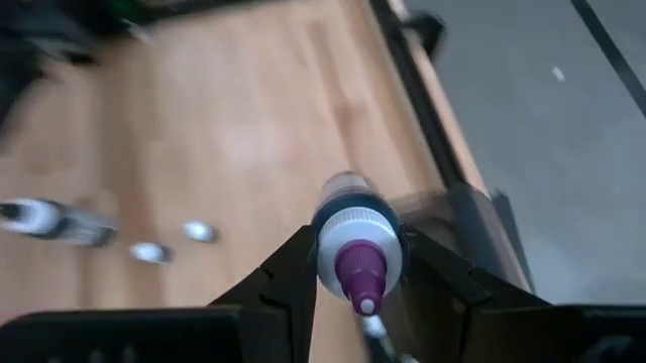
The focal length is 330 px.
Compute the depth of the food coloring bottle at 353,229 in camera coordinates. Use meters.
The camera is 0.095 meters from the food coloring bottle at 353,229.
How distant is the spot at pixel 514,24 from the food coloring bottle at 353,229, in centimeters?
approx 176.1 centimeters
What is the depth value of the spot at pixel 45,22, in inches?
9.3 inches.
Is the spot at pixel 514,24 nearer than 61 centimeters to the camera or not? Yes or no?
No
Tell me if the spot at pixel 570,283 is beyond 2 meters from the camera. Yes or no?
No
